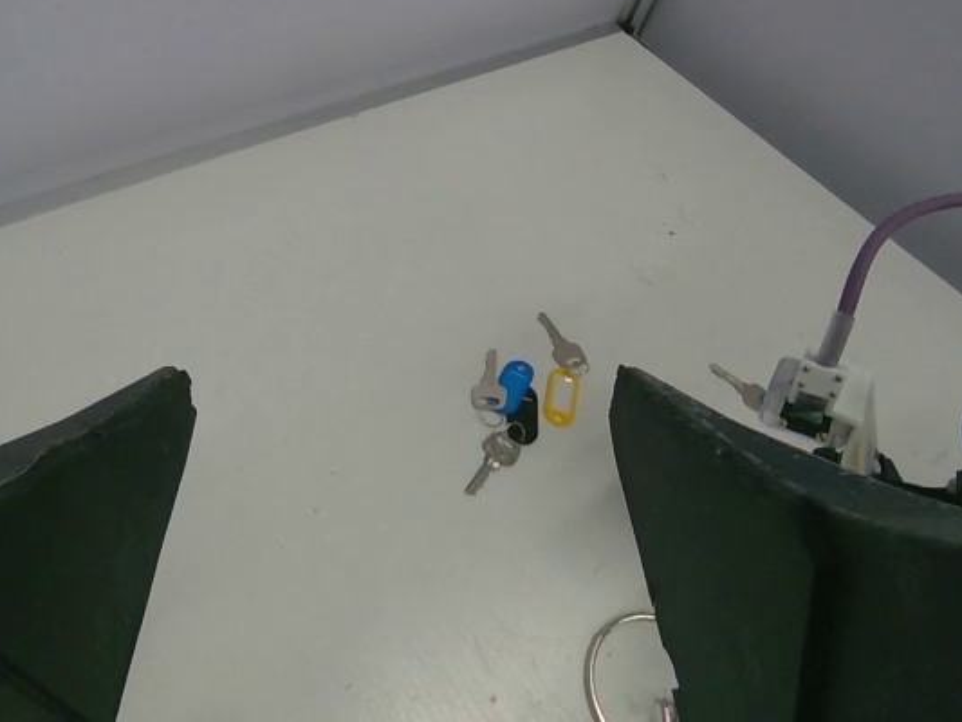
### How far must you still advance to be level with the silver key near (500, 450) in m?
0.147

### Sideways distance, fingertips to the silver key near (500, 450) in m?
right by 0.065

